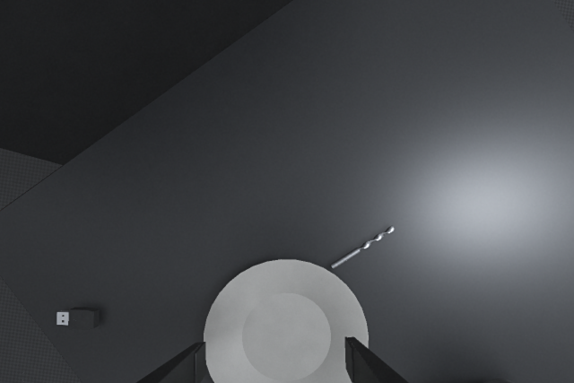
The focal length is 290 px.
Seen from the wrist camera, the point at [356, 328] is offset from the fingertips by 7 cm right.
Seen from the wrist camera, the drill bit is offset from the fingertips by 7 cm right.
Seen from the wrist camera, the point at [387, 354] is offset from the fingertips by 10 cm right.
Seen from the wrist camera, the point at [515, 178] is offset from the fingertips by 23 cm right.
The approach depth from the fingertips to the plate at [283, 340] is about 11 cm.
From the lens, the drill bit is about 27 cm away.
From the look of it, the point at [356, 328] is 27 cm from the camera.
